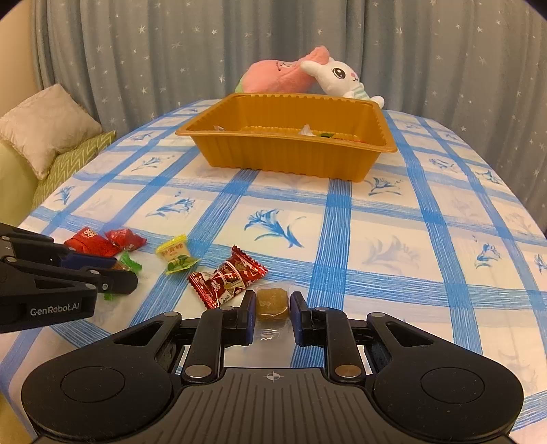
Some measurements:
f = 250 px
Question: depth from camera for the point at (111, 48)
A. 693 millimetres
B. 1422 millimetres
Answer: A. 693 millimetres

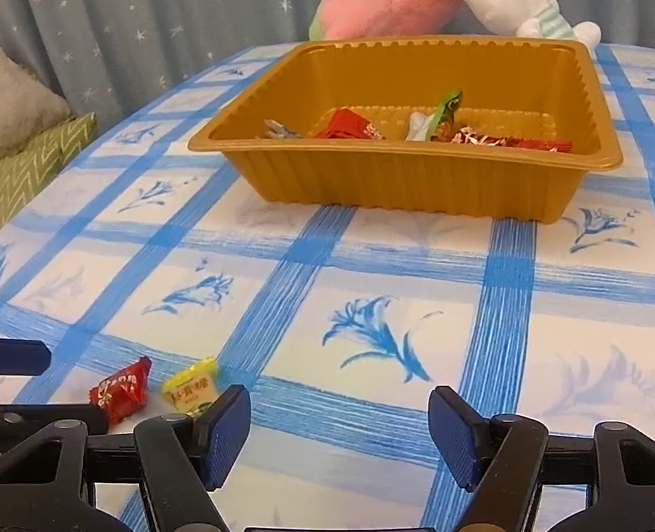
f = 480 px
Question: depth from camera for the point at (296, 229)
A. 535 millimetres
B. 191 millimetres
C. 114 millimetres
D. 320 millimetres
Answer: D. 320 millimetres

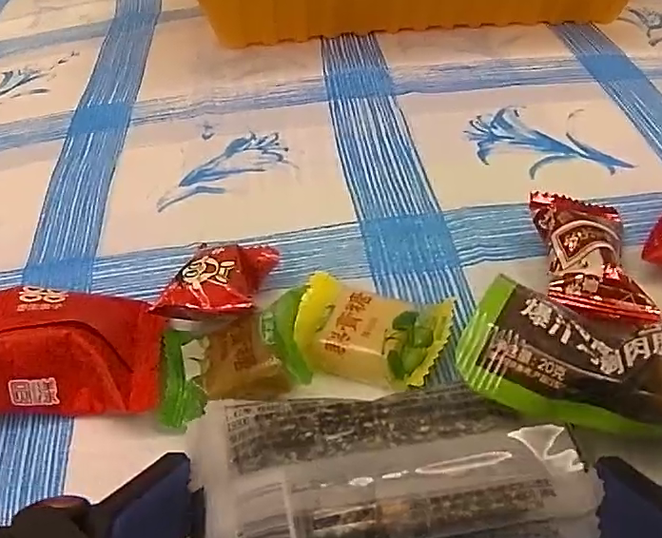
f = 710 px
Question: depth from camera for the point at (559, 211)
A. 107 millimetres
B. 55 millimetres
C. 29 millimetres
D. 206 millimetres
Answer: D. 206 millimetres

